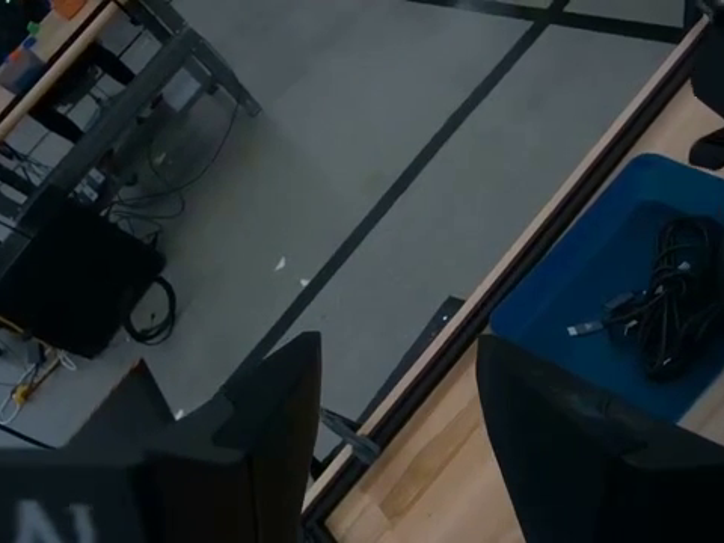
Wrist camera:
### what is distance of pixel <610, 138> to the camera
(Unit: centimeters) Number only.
61

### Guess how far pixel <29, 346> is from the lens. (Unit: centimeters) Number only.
268

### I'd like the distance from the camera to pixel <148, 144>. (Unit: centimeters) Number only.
323

